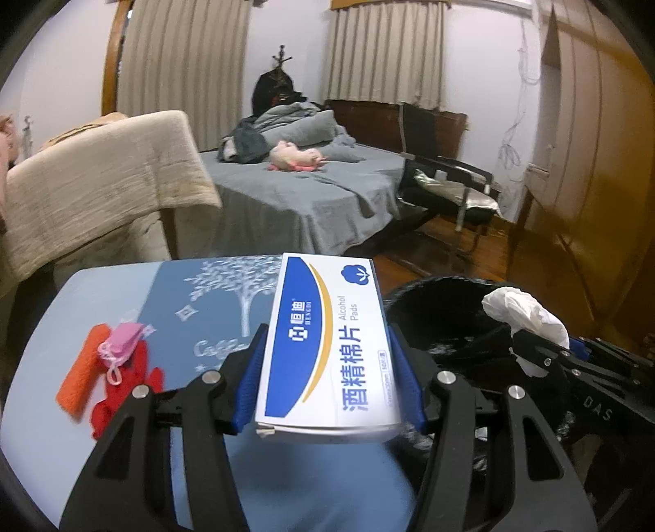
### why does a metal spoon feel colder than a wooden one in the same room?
metal conducts heat away from your hand faster than wood does.

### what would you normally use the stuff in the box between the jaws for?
alcohol pads are normally used to clean and disinfect skin or small surfaces.

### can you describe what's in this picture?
a gripper holds a white, blue and gold box over a small blue table with a few soft colourful items on it, in a bedroom with a grey bed, a black chair and a lined bin.

### As seen in the photo, which lies farther from the camera: the red cloth at <127, 381> or the grey bed at <307, 188>? Answer in a sentence.
Comparing the grey bed at <307, 188> and the red cloth at <127, 381>, the more distant object is the grey bed.

